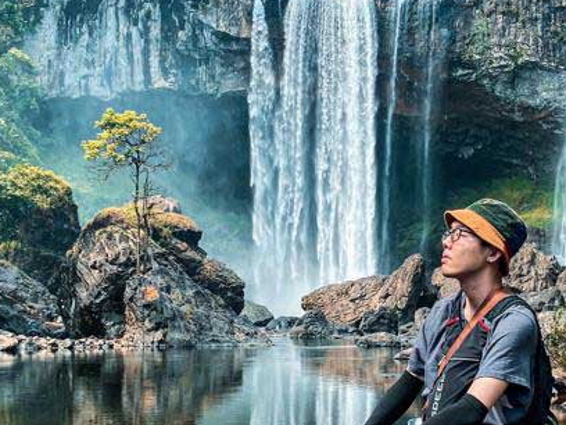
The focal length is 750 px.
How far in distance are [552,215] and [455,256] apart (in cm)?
4021

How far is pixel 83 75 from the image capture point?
153ft

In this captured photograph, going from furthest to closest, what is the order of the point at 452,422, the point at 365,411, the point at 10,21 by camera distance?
the point at 10,21
the point at 365,411
the point at 452,422

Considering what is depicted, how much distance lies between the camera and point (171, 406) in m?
10.8

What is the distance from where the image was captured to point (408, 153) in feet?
141

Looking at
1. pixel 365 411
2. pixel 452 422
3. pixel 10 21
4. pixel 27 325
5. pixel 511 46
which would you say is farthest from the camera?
pixel 10 21

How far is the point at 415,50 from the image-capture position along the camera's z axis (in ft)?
129

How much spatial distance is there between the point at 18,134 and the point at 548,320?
32858 mm

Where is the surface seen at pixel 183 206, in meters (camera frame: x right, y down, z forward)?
(-6.25, -0.32, 48.60)

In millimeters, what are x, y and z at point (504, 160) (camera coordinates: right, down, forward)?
(12867, -2990, 42760)

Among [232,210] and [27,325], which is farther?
[232,210]

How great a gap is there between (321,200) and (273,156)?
3647 millimetres

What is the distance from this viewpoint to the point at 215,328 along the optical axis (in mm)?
28983

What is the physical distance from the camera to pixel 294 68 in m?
40.6

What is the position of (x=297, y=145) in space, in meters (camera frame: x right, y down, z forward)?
(0.87, -3.61, 41.15)

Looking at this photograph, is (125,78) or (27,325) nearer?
(27,325)

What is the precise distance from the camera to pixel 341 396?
40.6 feet

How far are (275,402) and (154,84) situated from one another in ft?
120

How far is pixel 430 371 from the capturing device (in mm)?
2910

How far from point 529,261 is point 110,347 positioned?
17337mm

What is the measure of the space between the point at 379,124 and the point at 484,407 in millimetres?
39433

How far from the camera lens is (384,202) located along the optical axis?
41.5 meters

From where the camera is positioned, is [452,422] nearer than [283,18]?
Yes
